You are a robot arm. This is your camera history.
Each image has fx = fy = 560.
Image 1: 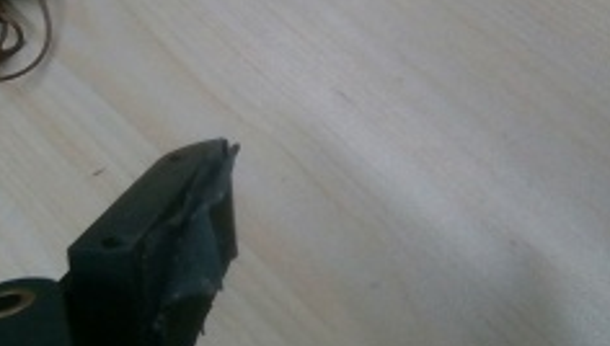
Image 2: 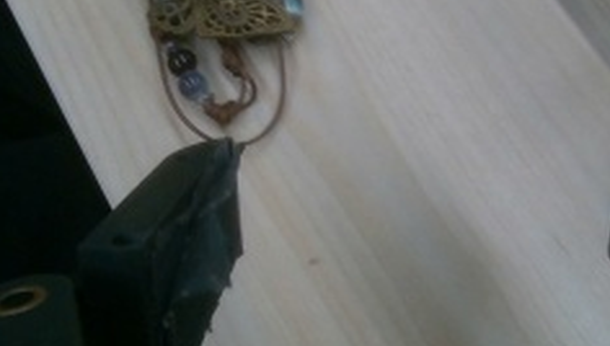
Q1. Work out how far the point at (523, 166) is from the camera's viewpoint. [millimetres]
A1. 147

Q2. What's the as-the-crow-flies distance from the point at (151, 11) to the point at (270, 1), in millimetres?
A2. 31

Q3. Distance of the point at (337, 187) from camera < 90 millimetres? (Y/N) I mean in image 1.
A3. N

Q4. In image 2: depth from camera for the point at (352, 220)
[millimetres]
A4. 149

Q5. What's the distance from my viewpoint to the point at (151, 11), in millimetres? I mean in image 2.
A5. 152

